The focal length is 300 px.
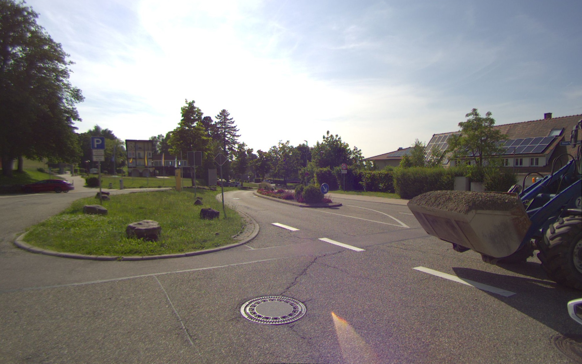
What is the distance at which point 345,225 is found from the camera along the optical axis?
9692mm

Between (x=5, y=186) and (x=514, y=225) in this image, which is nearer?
(x=514, y=225)

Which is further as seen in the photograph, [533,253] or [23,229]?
[23,229]

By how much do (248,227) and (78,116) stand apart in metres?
43.1

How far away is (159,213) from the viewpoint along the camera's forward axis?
9939 millimetres

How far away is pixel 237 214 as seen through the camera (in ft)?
36.0

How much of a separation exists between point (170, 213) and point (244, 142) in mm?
52884

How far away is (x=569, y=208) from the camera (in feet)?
15.6

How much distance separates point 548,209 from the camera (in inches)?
187

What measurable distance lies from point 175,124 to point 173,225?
3029 cm

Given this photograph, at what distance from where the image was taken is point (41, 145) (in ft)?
130

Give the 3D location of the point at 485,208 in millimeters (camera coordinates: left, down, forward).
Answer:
(-2687, 331, 4171)

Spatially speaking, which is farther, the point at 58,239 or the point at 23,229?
the point at 23,229

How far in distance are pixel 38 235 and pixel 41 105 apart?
3546 cm

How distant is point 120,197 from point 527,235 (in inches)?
648

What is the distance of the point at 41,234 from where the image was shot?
6366mm

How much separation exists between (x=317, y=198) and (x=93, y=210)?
11.3 meters

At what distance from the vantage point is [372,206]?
15.8 metres

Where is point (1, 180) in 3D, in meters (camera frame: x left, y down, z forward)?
(30.78, -0.43, 31.48)

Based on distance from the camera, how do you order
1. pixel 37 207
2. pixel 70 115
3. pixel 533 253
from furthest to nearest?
pixel 70 115
pixel 37 207
pixel 533 253

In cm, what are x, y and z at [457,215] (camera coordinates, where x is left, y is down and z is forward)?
(-251, 46, 457)

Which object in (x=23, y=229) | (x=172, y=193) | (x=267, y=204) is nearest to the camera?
(x=23, y=229)

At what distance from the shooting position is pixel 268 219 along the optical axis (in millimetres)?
11189
